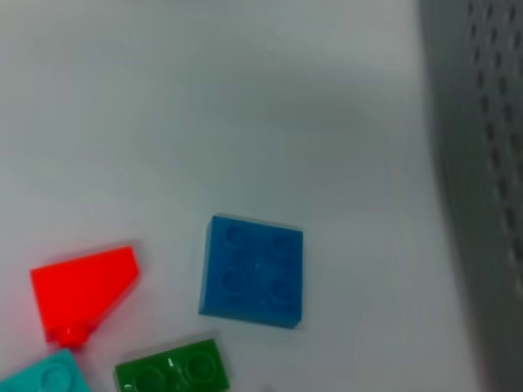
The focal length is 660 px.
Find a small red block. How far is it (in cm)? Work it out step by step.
Position in the image: (78, 289)
Endpoints: (39, 311), (126, 290)
Size in the image = √((126 - 39)² + (311 - 290)²) = 89 px
True size ≈ 2.5 cm
Depth = focal length × true size / size in the image = 660 × 2.5 / 89 = 18.5 cm
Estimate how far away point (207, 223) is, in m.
0.219
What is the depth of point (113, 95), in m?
0.235
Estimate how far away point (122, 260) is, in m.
0.196
